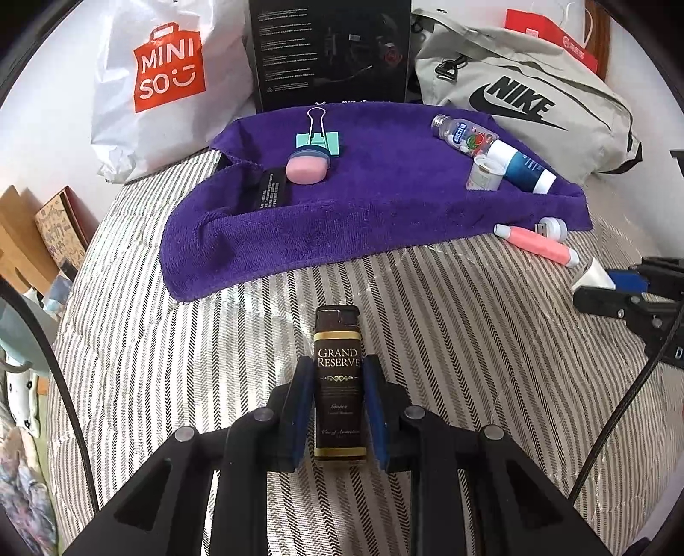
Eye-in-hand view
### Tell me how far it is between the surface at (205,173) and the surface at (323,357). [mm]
248 millimeters

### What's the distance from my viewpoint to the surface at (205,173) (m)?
0.241 meters

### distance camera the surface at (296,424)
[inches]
3.0 inches

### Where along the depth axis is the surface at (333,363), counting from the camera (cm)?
11.6 centimeters

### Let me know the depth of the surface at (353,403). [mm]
106 millimeters

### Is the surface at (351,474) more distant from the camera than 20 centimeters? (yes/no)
no

